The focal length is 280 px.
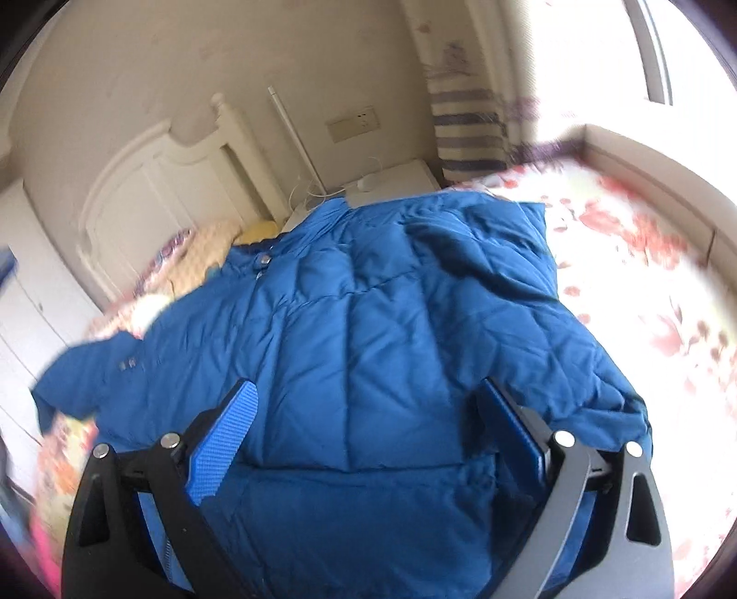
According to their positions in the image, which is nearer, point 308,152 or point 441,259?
point 441,259

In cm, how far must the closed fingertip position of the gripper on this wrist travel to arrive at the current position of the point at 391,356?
2.8

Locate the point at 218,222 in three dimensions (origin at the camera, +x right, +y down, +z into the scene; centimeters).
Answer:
(-61.8, -33.4, 103.4)

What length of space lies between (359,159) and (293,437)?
3.298 ft

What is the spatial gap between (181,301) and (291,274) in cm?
25.5

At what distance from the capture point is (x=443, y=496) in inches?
3.68

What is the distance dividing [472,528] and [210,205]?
1.274m

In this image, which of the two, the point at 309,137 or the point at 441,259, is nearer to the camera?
the point at 441,259

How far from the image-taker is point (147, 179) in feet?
2.984

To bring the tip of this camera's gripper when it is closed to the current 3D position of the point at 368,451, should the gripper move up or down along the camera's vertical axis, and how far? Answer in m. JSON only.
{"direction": "down", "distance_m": 0.032}

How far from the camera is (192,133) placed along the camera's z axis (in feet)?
2.723

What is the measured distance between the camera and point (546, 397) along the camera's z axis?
0.100 m

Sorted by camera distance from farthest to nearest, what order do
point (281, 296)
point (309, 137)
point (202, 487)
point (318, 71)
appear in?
point (309, 137)
point (318, 71)
point (281, 296)
point (202, 487)

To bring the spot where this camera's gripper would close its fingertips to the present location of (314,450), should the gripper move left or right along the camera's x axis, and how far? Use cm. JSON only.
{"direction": "left", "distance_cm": 2.7}

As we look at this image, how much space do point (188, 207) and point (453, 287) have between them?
1.264 meters

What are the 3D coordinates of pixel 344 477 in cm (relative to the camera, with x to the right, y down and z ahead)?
(-1.1, 8.1, 11.5)

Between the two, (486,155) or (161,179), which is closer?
(486,155)

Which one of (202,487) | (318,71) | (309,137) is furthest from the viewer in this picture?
(309,137)

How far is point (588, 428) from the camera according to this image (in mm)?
81

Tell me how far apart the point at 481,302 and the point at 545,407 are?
6.7 cm

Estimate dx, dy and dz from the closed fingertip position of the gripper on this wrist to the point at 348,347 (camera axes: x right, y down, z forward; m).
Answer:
(-0.012, -0.011, 0.034)

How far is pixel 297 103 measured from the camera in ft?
2.625

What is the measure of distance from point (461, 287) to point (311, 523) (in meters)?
0.150

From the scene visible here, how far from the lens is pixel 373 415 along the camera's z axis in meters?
0.132

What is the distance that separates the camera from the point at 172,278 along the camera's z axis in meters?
0.832

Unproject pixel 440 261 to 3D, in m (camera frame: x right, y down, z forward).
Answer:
(0.049, -0.028, 0.185)

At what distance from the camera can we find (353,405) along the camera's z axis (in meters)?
0.138
